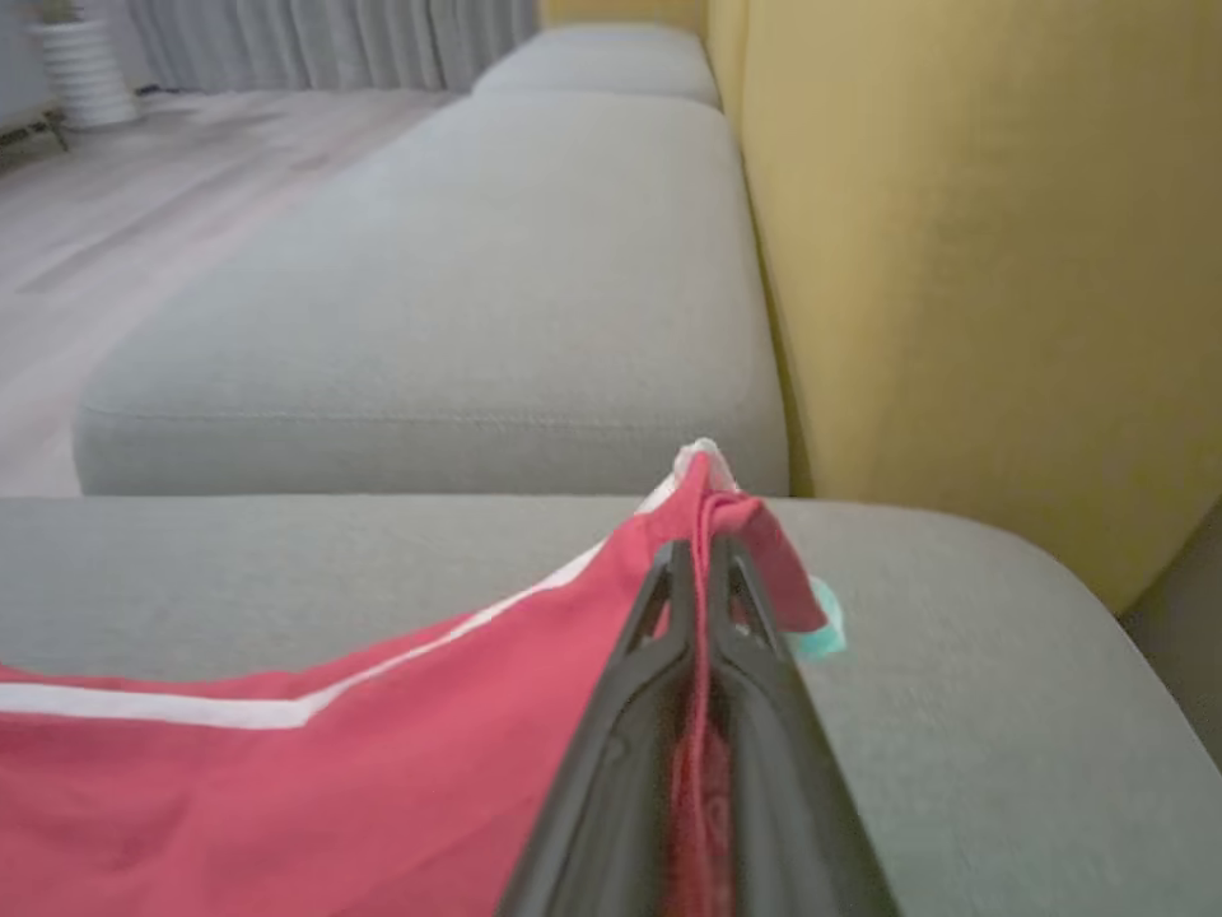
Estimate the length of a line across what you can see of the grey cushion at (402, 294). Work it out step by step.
True size ≈ 51.8 cm
Edge pixels: (181, 294), (761, 294)
Size in the image = 761 − 181 = 580 px
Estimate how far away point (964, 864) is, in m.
0.205
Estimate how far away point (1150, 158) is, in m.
0.298
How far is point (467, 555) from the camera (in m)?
0.301
